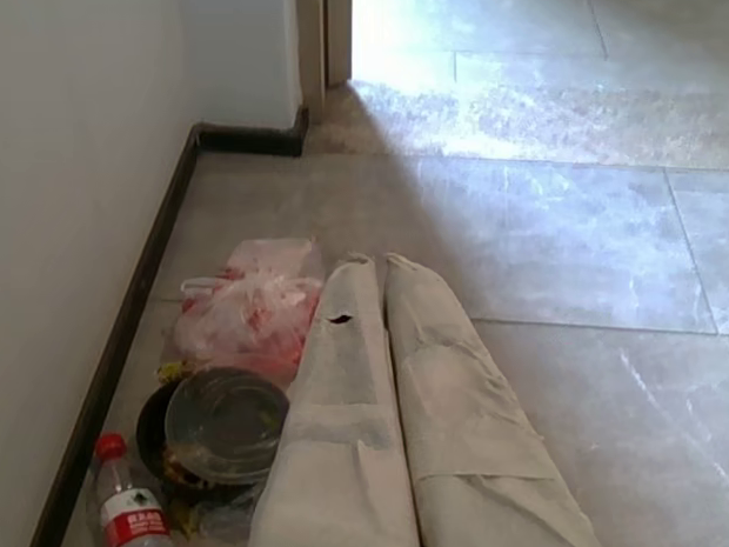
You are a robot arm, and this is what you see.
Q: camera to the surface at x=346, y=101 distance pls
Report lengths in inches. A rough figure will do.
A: Close to 57in.
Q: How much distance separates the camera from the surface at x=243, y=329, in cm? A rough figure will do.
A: Somewhere near 90cm.
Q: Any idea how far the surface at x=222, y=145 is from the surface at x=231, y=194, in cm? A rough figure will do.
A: Estimated: 13cm.
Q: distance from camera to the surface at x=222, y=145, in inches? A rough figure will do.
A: The surface at x=222, y=145 sits about 52in away.
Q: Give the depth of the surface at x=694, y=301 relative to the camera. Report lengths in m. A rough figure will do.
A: About 1.08m.
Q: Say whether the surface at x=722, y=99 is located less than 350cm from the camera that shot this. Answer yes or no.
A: yes
